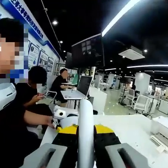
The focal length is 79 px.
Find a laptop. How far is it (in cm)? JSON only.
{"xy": [78, 88], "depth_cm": 114.2}
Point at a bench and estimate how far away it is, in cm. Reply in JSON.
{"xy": [130, 130], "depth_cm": 55.6}
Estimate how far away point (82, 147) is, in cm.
7.3
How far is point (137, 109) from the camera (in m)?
2.356
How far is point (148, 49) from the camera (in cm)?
216.1
